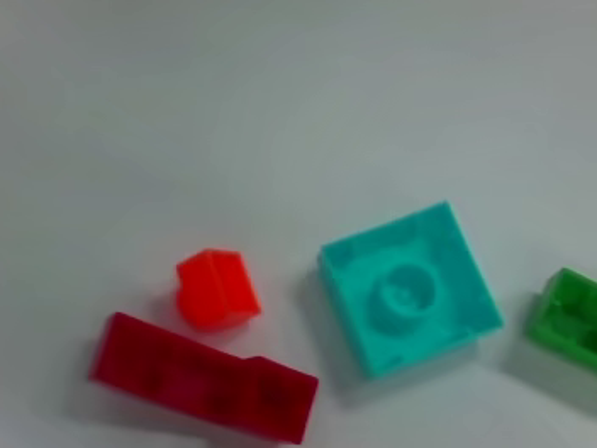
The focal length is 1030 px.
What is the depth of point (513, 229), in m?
0.246
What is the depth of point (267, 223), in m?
0.245
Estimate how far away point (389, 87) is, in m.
0.254
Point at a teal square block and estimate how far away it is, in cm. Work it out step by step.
Position in the image: (406, 285)
Edge pixels: (340, 317), (473, 262)
Span in the image = sqrt((473 - 340)**2 + (317 - 262)**2) = 144 px
True span ~ 3.3 cm
Depth = focal length * true span / span in the image = 1030 * 3.3 / 144 = 23.6 cm
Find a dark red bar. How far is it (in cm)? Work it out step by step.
Position in the image: (255, 396)
Edge pixels: (100, 347), (308, 412)
Span in the image = sqrt((308 - 100)**2 + (412 - 347)**2) = 218 px
True span ~ 4.8 cm
Depth = focal length * true span / span in the image = 1030 * 4.8 / 218 = 22.7 cm
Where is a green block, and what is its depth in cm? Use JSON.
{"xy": [582, 319], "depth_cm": 23.5}
